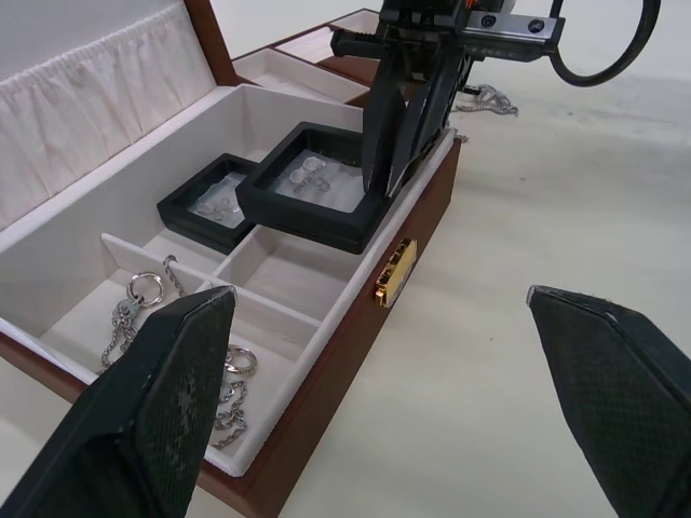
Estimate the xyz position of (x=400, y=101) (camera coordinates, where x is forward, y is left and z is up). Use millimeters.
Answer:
(216, -28, 78)

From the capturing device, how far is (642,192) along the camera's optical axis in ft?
0.973

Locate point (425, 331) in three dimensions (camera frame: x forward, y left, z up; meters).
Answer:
(0.232, -0.044, -0.041)

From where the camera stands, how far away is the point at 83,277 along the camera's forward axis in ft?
0.798

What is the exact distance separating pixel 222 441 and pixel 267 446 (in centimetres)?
5.2

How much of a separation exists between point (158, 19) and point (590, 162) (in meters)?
0.325

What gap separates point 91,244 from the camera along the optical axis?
24.3 centimetres

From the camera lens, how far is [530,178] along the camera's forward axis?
315 millimetres

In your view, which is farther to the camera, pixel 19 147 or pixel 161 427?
pixel 19 147

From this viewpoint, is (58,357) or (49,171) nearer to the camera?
(58,357)

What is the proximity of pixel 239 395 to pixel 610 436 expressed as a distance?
0.169 meters

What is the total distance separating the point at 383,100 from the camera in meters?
0.203

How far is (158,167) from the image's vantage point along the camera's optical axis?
27.1 centimetres

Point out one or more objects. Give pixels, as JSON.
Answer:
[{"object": "chains", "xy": [124, 314]}]

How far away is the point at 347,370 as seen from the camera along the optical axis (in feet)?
0.655

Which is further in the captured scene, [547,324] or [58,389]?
[58,389]

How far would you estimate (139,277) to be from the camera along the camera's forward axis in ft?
0.810

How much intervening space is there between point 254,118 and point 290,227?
0.156 m
